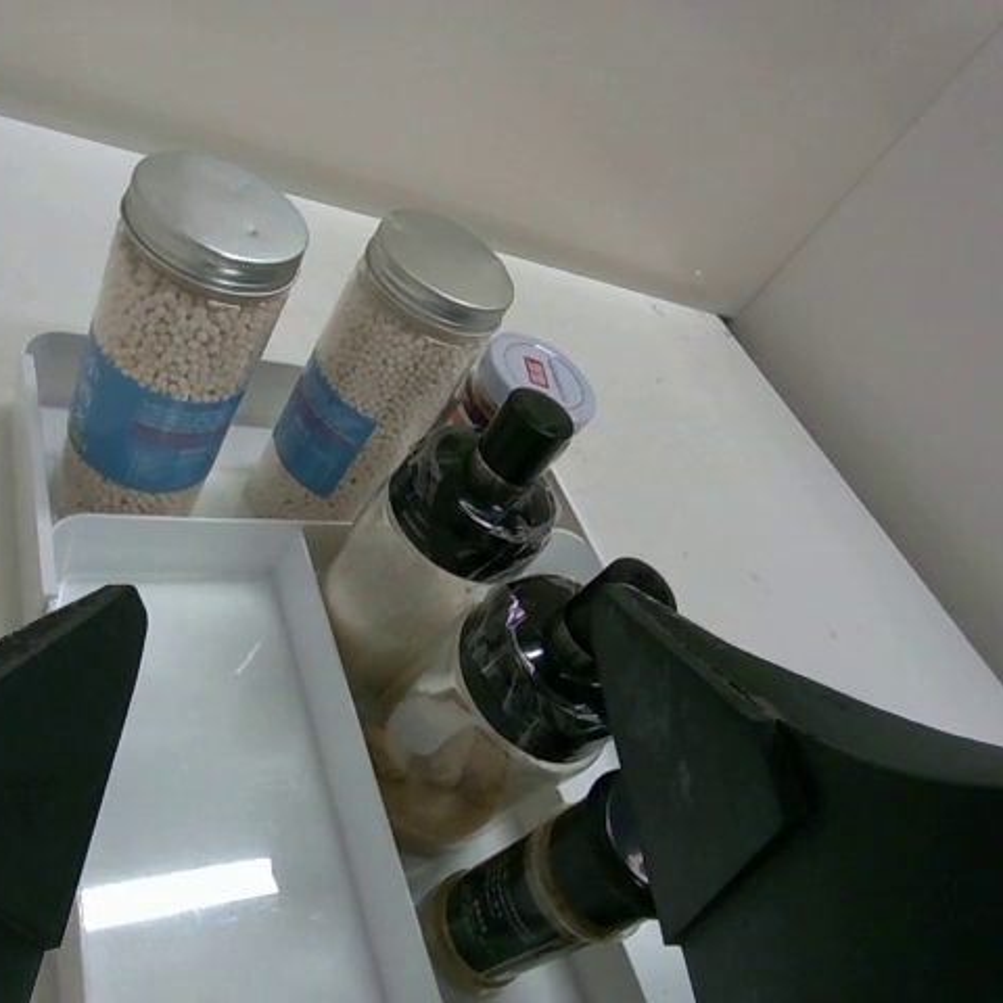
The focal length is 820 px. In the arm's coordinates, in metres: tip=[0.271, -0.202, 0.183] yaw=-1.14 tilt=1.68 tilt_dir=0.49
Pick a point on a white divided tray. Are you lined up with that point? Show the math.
White divided tray: at (249, 878)
Where the gripper would land if it went straight down: (135, 914)
Offset right in the picture ≈ 0.036 m
Offset up in the picture ≈ 0.018 m
Picture right, in the arm's axes = (cos(yaw), sin(yaw)) = (cos(-1.14), sin(-1.14)) = (0.418, -0.909)
Picture up, in the arm's axes = (-sin(yaw), cos(yaw)) = (0.909, 0.418)
Move = offset right * picture right + offset up * picture up = 0.036 * (0.418, -0.909) + 0.018 * (0.909, 0.418) = (0.031, -0.025) m
Goal = tip + move = (0.271, -0.202) + (0.031, -0.025) = (0.302, -0.227) m
Length of the move = sqrt(0.031^2 + (-0.025)^2) = 0.040 m
Lined up (within 0.02 m)? 0.040 >= 0.02, so no
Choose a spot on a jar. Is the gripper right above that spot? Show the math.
Jar: at (207, 249)
Where the gripper would land if it went straight down: (135, 914)
Offset right in the picture ≈ -0.047 m (measured parallel to the ground, though from here the point appears right of the landing spot)
Offset up in the picture ≈ 0.130 m
Picture right, in the arm's axes = (cos(yaw), sin(yaw)) = (cos(-1.14), sin(-1.14)) = (0.418, -0.909)
Picture up, in the arm's axes = (-sin(yaw), cos(yaw)) = (0.909, 0.418)
Move = offset right * picture right + offset up * picture up = -0.047 * (0.418, -0.909) + 0.130 * (0.909, 0.418) = (0.099, 0.097) m
Goal = tip + move = (0.271, -0.202) + (0.099, 0.097) = (0.370, -0.105) m
Length of the move = sqrt(0.099^2 + 0.097^2) = 0.139 m
Lined up (within 0.02 m)? 0.139 >= 0.02, so no
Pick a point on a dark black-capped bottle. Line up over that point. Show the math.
Dark black-capped bottle: at (462, 517)
Where the gripper would land if it went straight down: (135, 914)
Offset right in the picture ≈ 0.059 m
Offset up in the picture ≈ 0.099 m
Picture right, in the arm's axes = (cos(yaw), sin(yaw)) = (cos(-1.14), sin(-1.14)) = (0.418, -0.909)
Picture up, in the arm's axes = (-sin(yaw), cos(yaw)) = (0.909, 0.418)
Move = offset right * picture right + offset up * picture up = 0.059 * (0.418, -0.909) + 0.099 * (0.909, 0.418) = (0.115, -0.012) m
Goal = tip + move = (0.271, -0.202) + (0.115, -0.012) = (0.386, -0.214) m
Length of the move = sqrt(0.115^2 + (-0.012)^2) = 0.116 m
Lined up before the move (within 0.02 m)? 0.116 >= 0.02, so no
